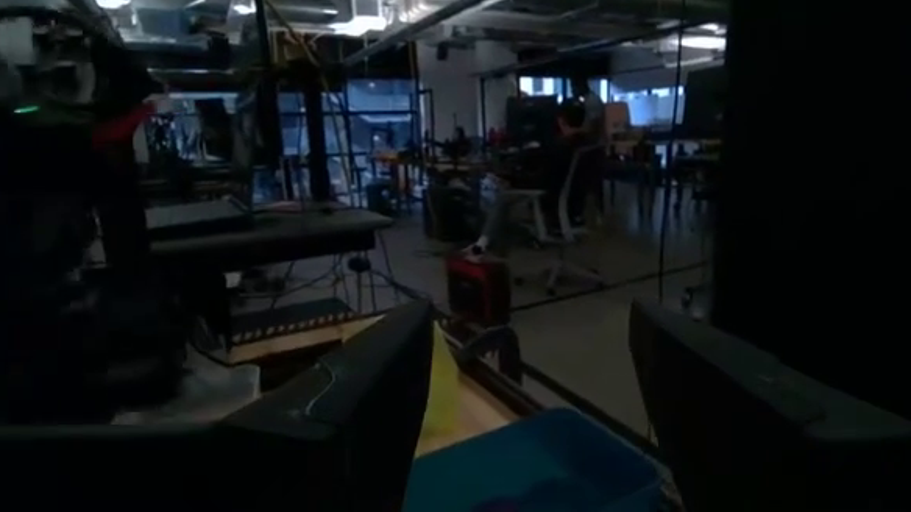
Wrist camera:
On the wrist cam picture, the blue bin at pixel (549, 464) is away from where the fingers aim, vertically, by 0.307 m down.
Measured against the claw, the blue bin at pixel (549, 464) lies right.
The blue bin at pixel (549, 464) sits 0.465 m from the camera.
